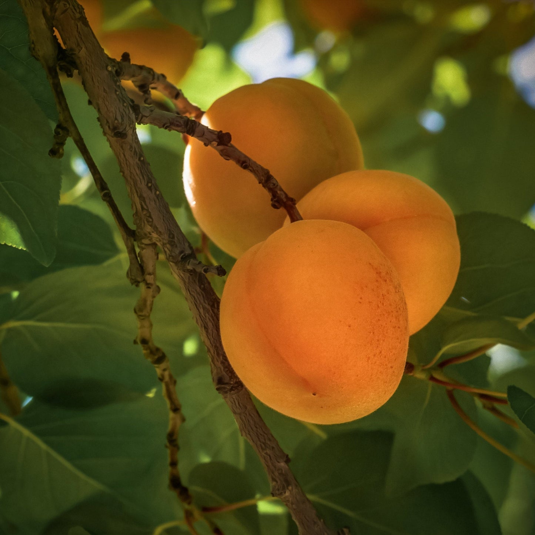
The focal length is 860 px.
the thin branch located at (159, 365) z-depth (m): 0.240
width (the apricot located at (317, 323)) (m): 0.046
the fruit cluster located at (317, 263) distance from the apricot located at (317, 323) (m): 0.013
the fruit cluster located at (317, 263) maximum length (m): 0.083
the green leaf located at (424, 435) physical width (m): 0.041
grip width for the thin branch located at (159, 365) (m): 0.004
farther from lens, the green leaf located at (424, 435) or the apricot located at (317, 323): green leaf
